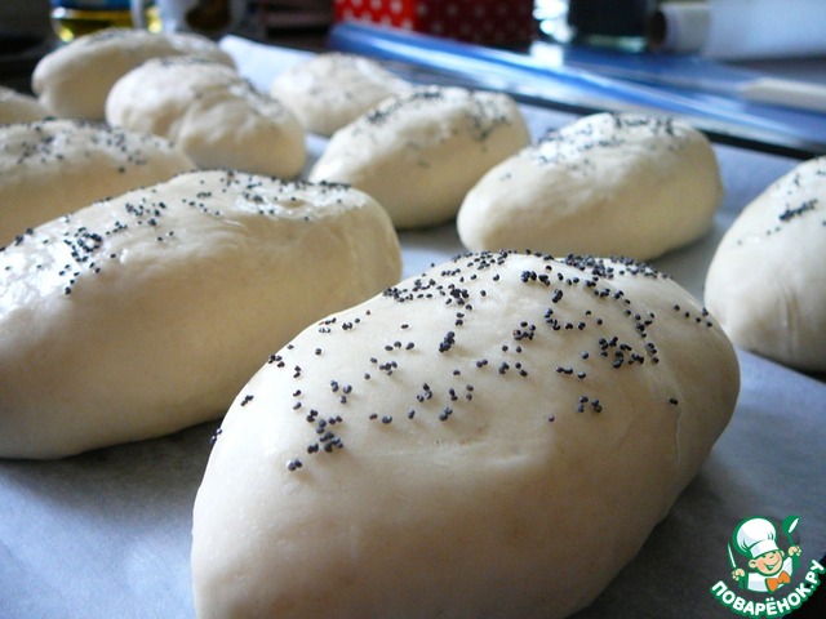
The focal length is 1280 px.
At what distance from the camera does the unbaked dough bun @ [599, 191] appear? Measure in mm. around 405 millimetres
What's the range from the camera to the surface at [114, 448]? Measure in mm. around 327 millimetres
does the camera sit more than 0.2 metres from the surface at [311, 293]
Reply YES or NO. YES
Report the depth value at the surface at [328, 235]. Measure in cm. around 35.3 centimetres
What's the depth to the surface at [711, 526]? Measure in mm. around 296 millimetres
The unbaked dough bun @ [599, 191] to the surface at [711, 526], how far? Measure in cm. around 14.0 centimetres
